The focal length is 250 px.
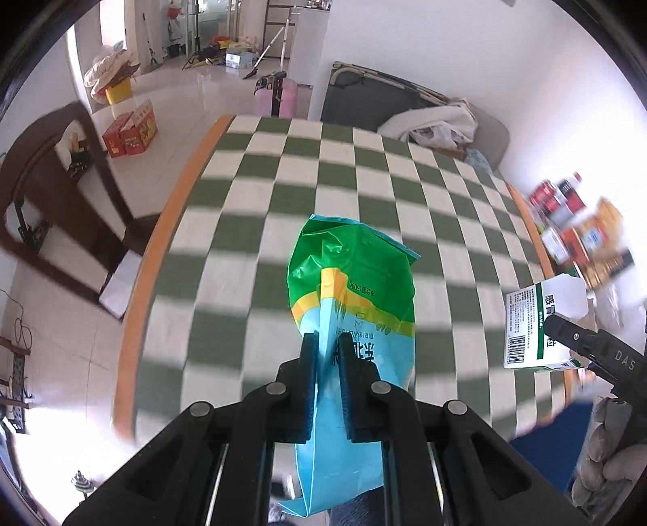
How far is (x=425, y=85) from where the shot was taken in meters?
0.886

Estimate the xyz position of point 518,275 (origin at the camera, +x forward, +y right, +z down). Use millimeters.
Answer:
(485, 484, 0)

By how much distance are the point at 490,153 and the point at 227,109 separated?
210.9cm

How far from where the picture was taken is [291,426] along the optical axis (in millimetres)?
61

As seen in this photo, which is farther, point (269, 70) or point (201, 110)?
point (269, 70)

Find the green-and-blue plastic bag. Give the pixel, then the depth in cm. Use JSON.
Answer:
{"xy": [352, 308], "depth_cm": 12.5}

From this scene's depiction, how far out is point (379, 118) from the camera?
1040 millimetres

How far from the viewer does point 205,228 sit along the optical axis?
0.382 m

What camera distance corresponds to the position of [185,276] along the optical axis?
0.339 m

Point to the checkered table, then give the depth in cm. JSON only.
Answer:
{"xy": [251, 227], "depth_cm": 39.8}

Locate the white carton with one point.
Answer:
[538, 328]

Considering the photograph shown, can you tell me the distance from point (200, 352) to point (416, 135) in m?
1.154

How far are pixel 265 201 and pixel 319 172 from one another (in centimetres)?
14.0

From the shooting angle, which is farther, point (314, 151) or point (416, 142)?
point (416, 142)

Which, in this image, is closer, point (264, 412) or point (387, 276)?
point (264, 412)

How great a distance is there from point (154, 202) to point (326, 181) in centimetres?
131.6

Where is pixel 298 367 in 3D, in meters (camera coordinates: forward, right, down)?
(0.088, -0.010, 0.035)

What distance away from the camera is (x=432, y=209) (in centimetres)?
50.5

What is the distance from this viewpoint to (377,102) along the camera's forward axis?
97.3 centimetres

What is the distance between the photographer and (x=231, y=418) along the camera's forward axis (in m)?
0.063
